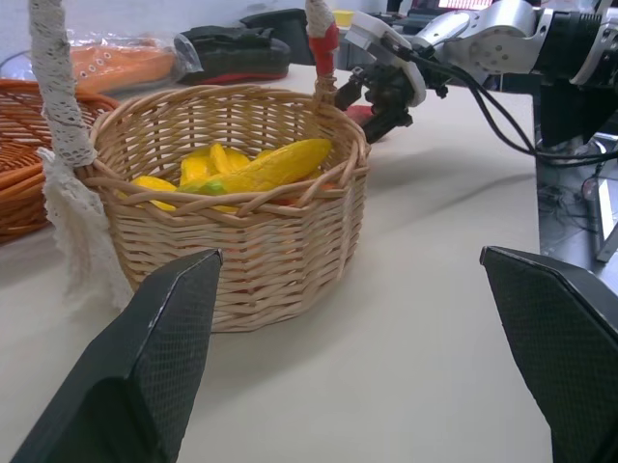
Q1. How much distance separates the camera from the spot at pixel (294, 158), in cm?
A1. 29.4 cm

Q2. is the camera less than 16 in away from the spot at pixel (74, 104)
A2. yes

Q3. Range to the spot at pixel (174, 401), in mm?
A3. 67 mm

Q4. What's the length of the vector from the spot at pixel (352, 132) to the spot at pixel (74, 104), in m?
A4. 0.163 m

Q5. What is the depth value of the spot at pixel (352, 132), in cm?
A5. 26.0 cm

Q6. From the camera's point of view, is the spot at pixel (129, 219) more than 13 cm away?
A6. yes

